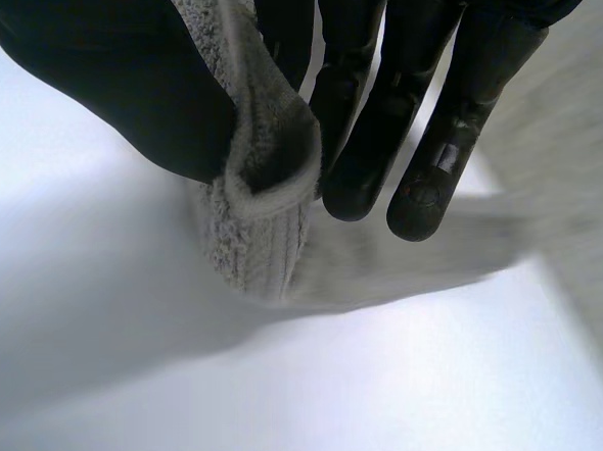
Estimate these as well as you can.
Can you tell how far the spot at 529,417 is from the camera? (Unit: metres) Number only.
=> 0.455
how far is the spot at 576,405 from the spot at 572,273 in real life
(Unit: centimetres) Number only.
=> 17.6
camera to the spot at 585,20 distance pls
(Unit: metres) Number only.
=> 0.549
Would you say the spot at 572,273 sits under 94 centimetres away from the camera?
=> yes
